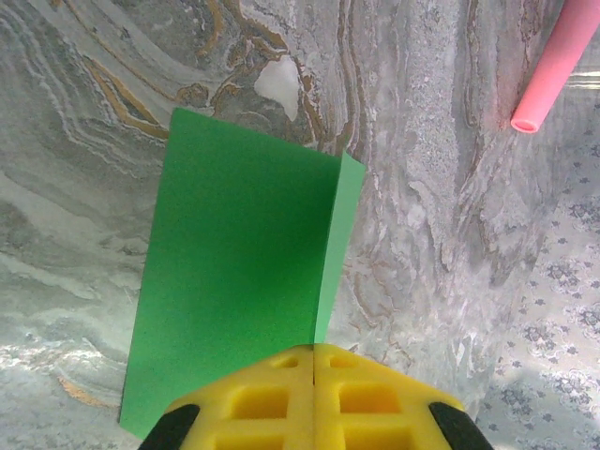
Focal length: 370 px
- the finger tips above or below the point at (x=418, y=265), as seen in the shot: below
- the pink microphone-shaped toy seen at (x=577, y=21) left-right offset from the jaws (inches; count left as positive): -8.4
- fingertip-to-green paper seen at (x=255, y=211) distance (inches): 1.7
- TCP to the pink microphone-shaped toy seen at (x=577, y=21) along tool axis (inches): 10.4
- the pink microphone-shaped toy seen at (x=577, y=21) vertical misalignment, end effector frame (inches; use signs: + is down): -3.7
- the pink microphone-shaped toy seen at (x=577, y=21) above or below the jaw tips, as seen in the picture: above
